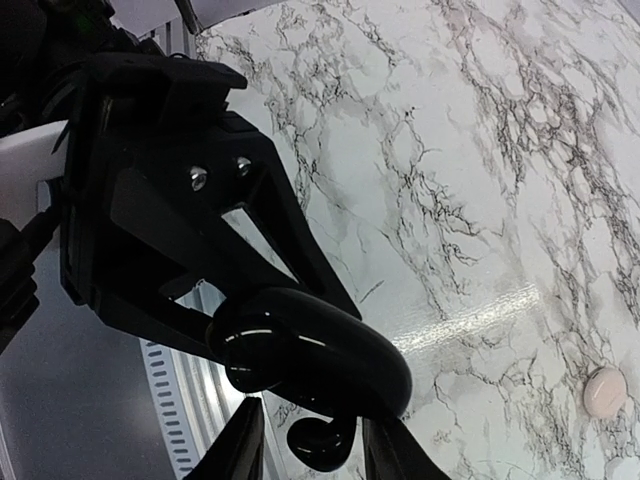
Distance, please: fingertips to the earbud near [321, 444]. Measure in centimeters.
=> Around 1.4 cm, I'd say.
